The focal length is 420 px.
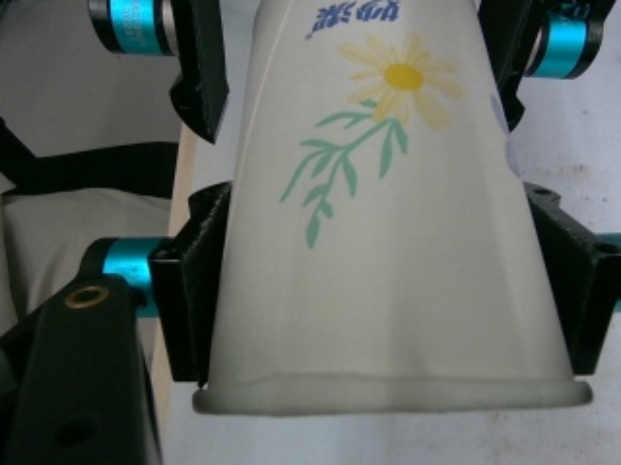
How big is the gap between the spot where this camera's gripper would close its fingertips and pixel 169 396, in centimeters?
13.3

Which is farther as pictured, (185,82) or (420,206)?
(185,82)

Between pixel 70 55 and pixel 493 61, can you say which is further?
pixel 70 55

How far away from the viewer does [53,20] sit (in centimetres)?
127.3

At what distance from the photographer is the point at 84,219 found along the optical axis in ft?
1.317

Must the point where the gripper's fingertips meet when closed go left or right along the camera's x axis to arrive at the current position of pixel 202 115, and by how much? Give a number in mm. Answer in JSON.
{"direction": "left", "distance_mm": 41}

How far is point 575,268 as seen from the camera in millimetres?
72

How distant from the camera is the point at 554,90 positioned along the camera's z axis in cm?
23.3

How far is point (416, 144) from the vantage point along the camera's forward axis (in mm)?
62

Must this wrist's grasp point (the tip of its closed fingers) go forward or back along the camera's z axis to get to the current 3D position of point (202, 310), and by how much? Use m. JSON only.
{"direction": "back", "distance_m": 0.034}

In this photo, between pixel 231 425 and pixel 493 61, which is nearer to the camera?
pixel 493 61

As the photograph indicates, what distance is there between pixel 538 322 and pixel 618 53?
261 millimetres

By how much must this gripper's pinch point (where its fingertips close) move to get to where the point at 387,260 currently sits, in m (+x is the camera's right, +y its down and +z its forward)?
(-0.005, -0.002, -0.054)

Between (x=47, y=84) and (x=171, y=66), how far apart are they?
0.340 m

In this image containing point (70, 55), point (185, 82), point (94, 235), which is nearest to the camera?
point (185, 82)

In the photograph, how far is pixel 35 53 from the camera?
1.223 m

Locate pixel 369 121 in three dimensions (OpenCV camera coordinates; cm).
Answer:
(0.9, -1.7, 6.3)

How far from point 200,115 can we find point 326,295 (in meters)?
0.065

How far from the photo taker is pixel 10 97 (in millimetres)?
1159

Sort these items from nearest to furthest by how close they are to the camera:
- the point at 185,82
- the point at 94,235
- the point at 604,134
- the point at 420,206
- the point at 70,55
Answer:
1. the point at 420,206
2. the point at 185,82
3. the point at 604,134
4. the point at 94,235
5. the point at 70,55

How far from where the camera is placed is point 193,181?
240mm

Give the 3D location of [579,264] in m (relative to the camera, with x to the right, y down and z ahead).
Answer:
(0.047, 0.006, 0.071)

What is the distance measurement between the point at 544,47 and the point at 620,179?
0.152 metres

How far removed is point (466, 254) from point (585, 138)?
8.28 inches

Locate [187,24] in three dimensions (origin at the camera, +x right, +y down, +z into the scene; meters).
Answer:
(-0.028, -0.047, 0.097)

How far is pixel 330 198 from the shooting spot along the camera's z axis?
0.060 m
